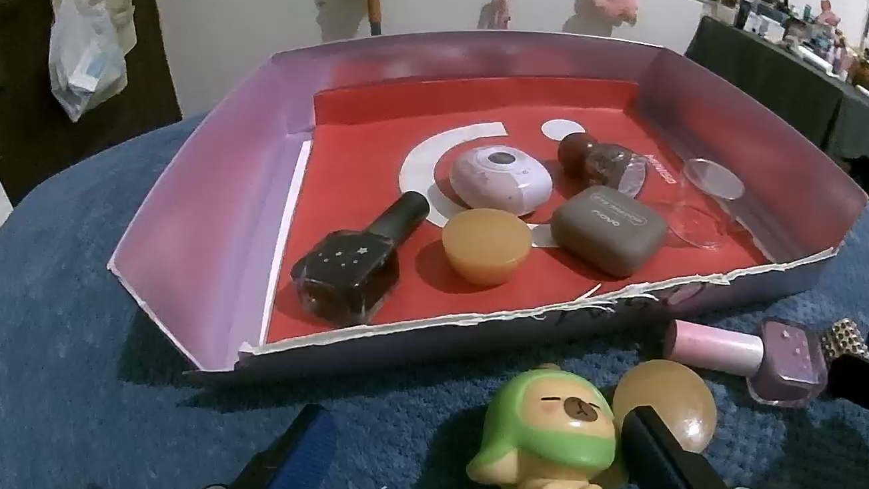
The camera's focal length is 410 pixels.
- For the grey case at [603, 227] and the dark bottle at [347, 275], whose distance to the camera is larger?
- The farther one is the grey case.
